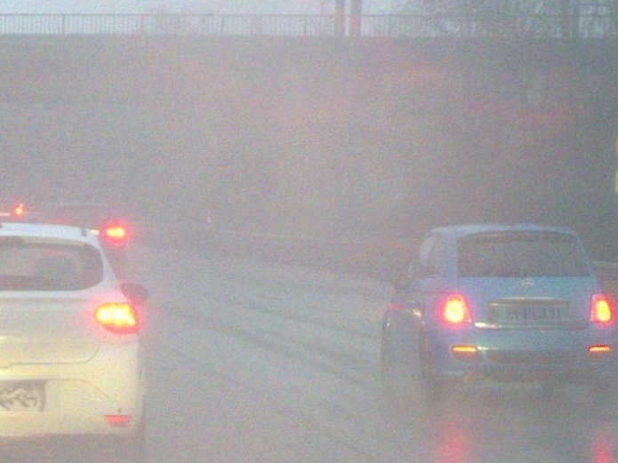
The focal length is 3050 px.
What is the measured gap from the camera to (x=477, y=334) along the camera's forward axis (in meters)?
23.7

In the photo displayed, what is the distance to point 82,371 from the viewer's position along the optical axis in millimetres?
16258

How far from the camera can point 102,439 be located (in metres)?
16.3

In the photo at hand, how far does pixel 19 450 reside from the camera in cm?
1620

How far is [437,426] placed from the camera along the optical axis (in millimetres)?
23707

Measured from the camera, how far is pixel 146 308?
1641 cm

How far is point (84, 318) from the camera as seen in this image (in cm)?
1629

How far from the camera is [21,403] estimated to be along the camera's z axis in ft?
53.1

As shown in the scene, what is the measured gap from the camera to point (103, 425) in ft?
53.4

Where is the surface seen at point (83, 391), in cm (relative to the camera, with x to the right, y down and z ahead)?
(-121, 85, 1629)

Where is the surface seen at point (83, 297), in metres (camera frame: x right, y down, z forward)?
(-1.21, 0.35, 16.31)

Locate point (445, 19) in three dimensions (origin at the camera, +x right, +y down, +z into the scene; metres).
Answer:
(2.25, -3.50, 50.95)
